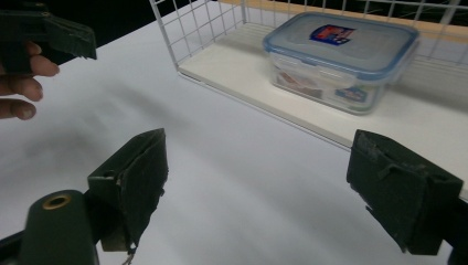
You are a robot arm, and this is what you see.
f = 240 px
Grasp planning: width of the container at x=338, y=56 (inches)? Round it.
=> Approximately 5 inches.
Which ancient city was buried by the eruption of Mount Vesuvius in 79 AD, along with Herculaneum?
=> Pompeii was buried by the eruption of Mount Vesuvius in 79 AD.
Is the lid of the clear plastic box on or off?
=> The lid is on the box.
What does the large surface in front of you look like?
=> It is a plain, smooth surface in a pale white or light grey colour.
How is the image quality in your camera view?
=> A bit soft and grainy.
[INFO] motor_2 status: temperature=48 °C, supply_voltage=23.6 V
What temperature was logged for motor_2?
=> The logged temperature for motor_2 was 48 °C.
